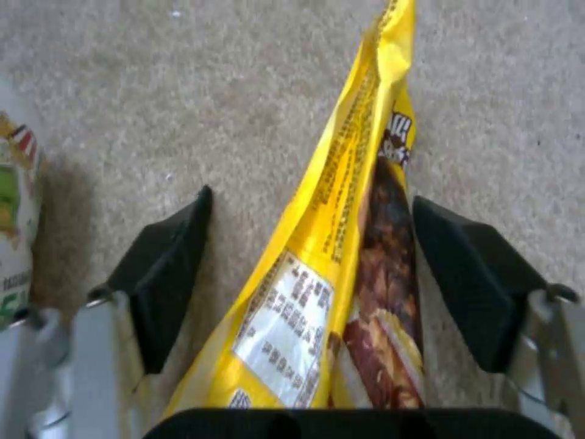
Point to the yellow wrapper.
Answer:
(340, 255)

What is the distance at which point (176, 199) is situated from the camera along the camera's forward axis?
5.24 inches
